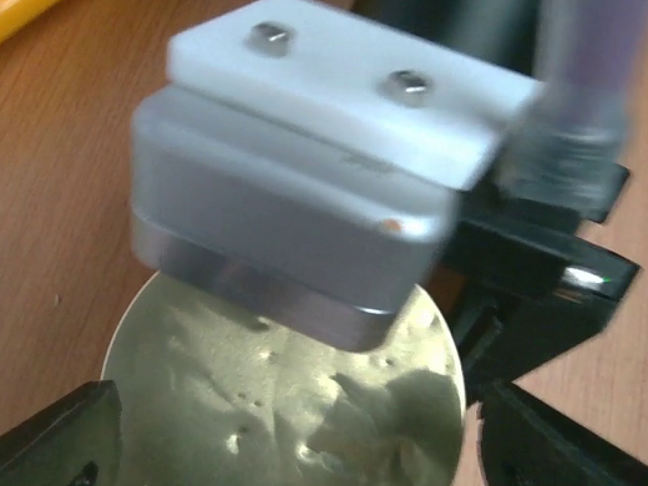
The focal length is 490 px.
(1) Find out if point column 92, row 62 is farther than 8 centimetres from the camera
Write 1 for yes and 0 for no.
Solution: 1
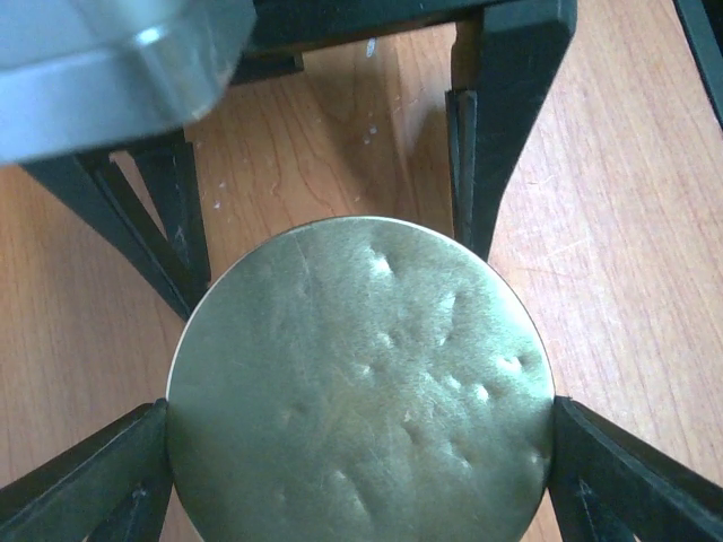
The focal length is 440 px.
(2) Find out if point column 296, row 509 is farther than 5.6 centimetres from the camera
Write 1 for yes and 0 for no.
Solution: 1
